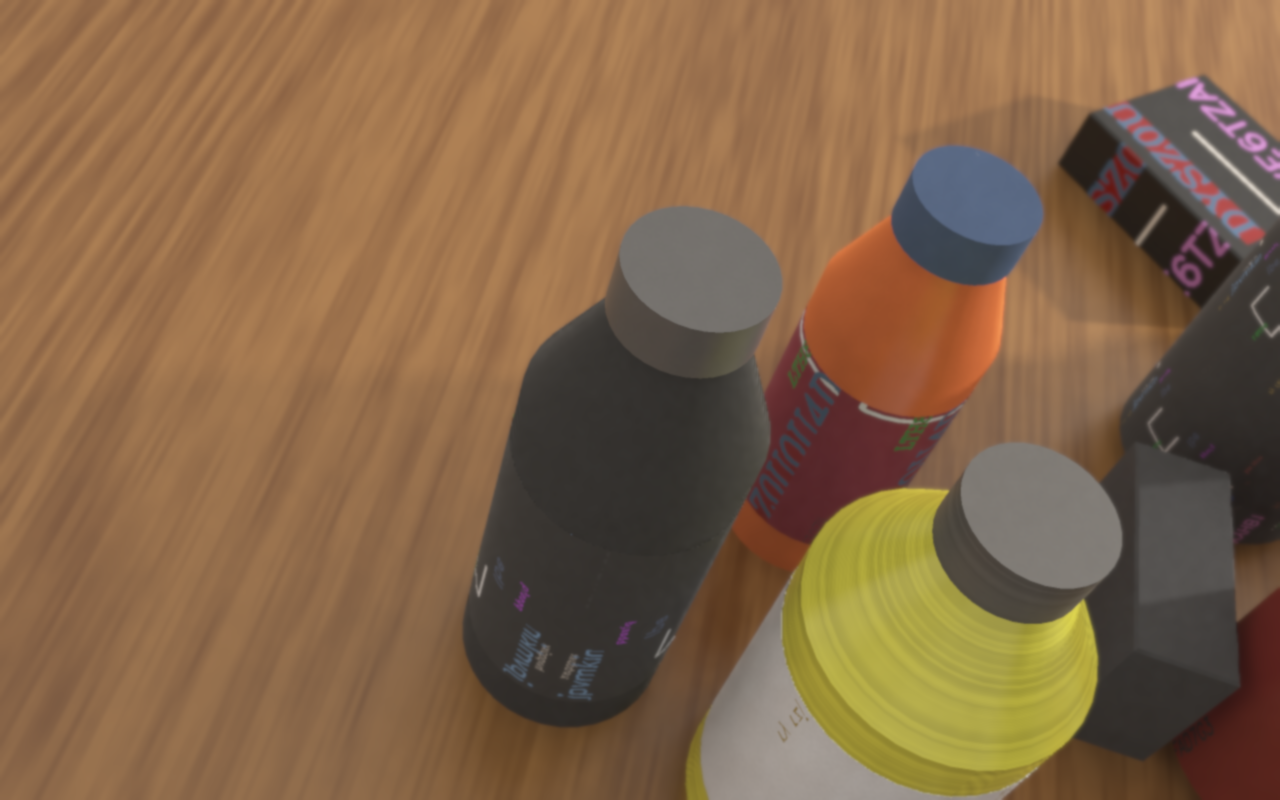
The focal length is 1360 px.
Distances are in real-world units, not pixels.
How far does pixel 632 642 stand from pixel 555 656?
0.060 ft

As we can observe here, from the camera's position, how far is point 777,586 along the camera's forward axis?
0.375 metres

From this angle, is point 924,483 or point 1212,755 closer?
point 1212,755

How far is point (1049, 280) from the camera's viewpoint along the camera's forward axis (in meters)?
0.476

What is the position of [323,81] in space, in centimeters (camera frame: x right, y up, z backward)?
(-10.6, 10.6, -45.5)

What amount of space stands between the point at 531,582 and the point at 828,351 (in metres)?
0.089

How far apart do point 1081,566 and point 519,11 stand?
33.9 centimetres

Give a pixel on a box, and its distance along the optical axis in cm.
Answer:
(1181,179), 48.3 cm

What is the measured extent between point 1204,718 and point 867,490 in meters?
0.107

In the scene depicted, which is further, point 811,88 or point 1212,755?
point 811,88

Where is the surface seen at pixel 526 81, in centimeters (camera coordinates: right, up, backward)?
(-4.0, 11.2, -47.8)

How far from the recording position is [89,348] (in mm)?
372

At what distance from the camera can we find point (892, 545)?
256 millimetres

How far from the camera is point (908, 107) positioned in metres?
0.518

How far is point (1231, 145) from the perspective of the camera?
503mm

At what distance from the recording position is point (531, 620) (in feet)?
0.990

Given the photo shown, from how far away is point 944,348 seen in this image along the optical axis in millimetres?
307

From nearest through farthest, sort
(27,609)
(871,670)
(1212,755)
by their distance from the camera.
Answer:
(871,670), (27,609), (1212,755)
